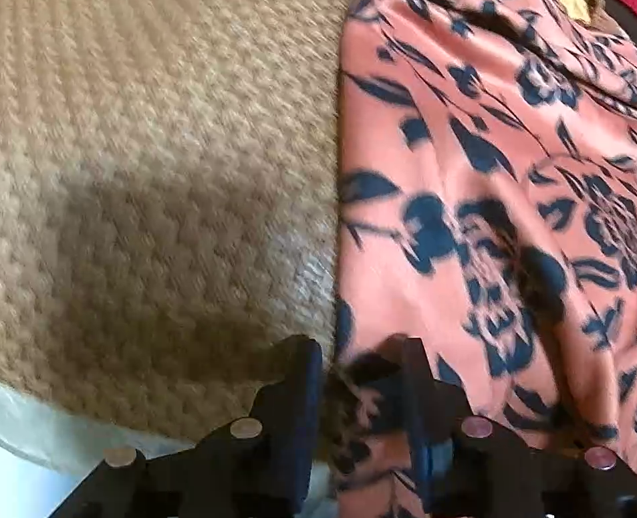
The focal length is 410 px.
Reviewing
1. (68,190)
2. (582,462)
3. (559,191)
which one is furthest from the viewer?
(559,191)

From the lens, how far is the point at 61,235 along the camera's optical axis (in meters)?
0.121

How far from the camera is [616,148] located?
229mm

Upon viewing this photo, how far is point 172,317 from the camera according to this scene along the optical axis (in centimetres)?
13.1

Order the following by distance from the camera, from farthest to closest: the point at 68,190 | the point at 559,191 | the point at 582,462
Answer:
the point at 559,191, the point at 68,190, the point at 582,462

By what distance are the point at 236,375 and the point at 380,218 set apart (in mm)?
74

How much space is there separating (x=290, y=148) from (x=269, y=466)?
0.112 metres

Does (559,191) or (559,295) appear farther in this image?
(559,191)

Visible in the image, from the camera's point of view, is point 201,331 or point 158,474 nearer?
point 158,474

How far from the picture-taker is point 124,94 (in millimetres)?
134

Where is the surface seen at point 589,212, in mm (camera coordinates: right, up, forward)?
(147, 24, 188)

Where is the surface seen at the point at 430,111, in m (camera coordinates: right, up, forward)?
(0.043, 0.058, 0.150)

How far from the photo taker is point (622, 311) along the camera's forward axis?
0.171m

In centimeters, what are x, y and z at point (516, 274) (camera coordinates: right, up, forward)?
(7.9, -0.7, 15.1)

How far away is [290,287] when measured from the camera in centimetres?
14.2

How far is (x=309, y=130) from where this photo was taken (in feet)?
0.506

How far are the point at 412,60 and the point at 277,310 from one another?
0.460 ft

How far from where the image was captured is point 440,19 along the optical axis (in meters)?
0.189

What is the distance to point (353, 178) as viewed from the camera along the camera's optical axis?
14.4cm

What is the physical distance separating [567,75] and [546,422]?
0.222 metres

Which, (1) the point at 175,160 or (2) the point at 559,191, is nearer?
(1) the point at 175,160

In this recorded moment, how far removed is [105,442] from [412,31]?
0.238 metres

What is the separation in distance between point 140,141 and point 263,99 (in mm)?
50
